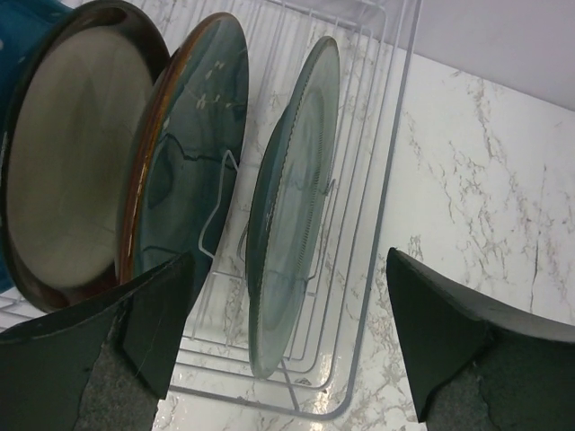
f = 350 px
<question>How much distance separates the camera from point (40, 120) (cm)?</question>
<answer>17.5 cm.</answer>
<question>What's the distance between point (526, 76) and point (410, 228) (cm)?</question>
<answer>23.9 cm.</answer>
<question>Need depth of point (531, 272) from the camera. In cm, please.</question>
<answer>40.5 cm.</answer>
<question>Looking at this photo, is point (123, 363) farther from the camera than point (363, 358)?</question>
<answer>No.</answer>
